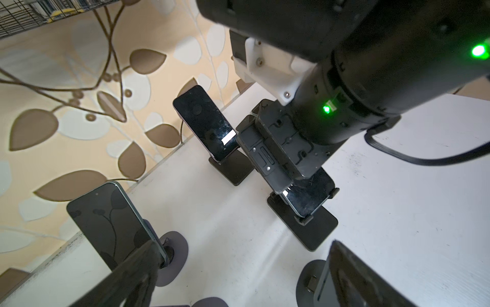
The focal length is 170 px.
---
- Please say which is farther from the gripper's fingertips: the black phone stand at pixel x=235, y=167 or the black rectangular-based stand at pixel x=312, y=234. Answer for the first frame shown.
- the black phone stand
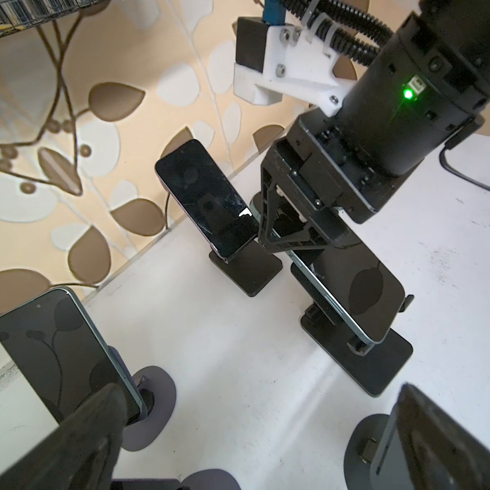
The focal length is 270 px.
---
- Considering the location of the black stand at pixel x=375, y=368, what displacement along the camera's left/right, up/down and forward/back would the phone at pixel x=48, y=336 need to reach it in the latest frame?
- 32.0cm to the right, 4.8cm down and 4.7cm forward
